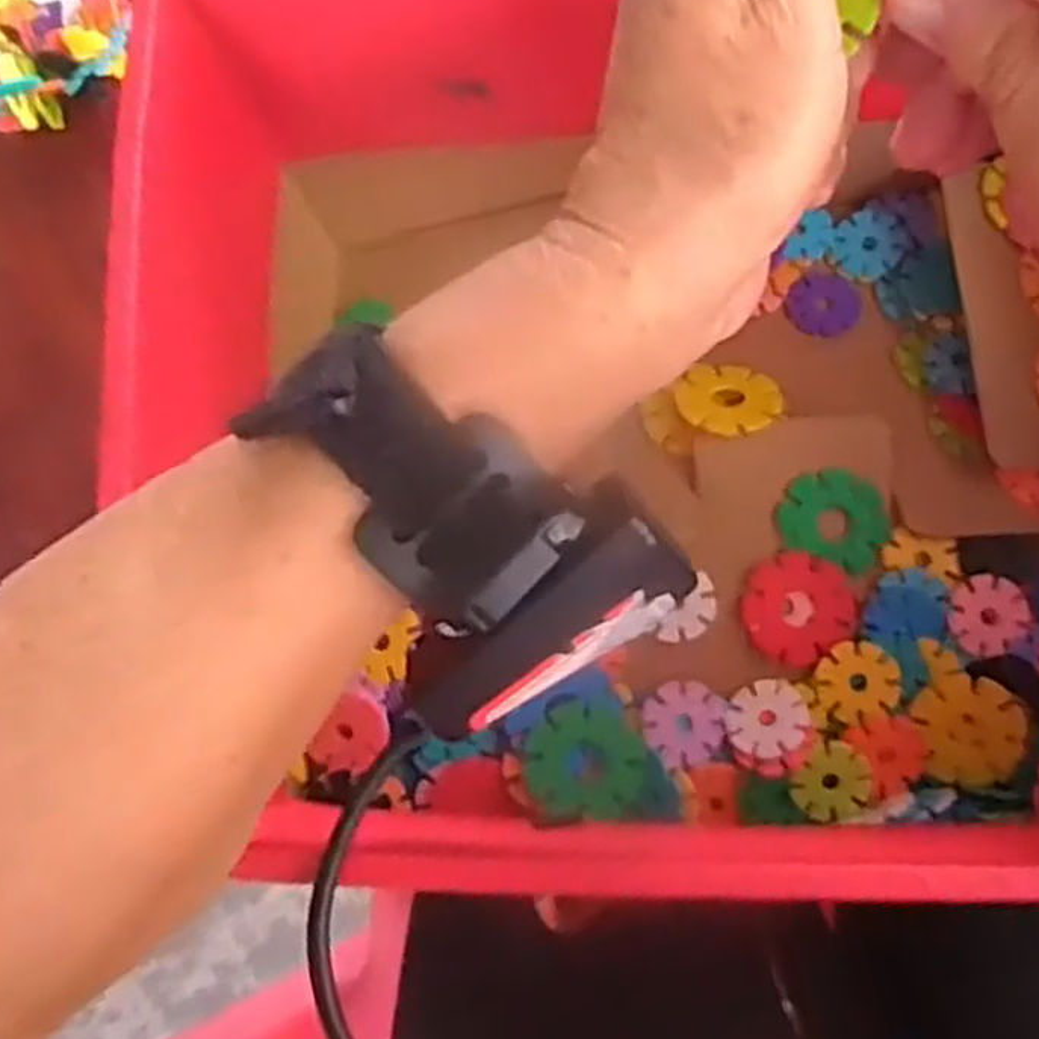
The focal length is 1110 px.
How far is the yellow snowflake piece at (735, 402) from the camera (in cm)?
46.1
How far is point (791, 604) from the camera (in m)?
0.44
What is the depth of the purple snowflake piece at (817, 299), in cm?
49.4
